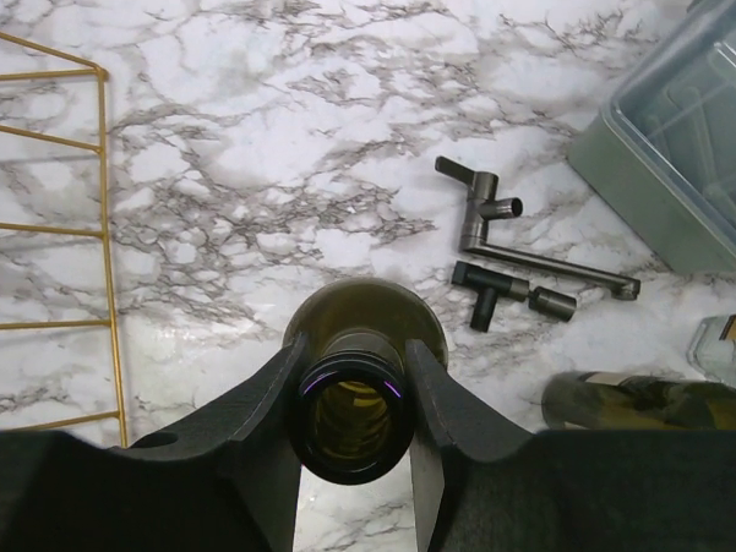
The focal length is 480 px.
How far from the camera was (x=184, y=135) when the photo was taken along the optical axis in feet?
1.645

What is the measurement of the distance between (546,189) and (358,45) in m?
0.259

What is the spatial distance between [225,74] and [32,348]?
0.334 meters

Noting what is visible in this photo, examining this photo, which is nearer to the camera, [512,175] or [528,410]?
[528,410]

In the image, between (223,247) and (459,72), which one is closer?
(223,247)

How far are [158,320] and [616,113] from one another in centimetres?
46.0

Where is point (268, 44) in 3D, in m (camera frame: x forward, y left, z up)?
(0.524, 0.107, 0.249)

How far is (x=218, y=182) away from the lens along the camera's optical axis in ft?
1.627

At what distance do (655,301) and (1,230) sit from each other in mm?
675

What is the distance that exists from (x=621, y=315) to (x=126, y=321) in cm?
50.7

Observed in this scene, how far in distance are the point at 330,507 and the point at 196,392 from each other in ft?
1.374

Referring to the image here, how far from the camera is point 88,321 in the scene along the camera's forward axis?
0.461 meters

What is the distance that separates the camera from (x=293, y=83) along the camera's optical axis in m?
0.518

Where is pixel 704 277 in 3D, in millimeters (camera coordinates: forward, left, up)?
(517, -373, -1)

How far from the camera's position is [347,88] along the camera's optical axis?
1.711ft

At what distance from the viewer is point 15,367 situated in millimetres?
455

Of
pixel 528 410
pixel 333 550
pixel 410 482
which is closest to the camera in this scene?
pixel 410 482

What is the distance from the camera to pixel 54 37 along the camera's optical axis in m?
0.508

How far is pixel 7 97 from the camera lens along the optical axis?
0.495m

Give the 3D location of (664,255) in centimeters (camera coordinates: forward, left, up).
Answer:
(50.3, -31.7, 2.2)

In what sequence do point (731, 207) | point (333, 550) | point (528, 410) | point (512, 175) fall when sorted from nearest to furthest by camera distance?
point (333, 550) → point (731, 207) → point (528, 410) → point (512, 175)

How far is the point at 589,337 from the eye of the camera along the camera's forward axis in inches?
19.59
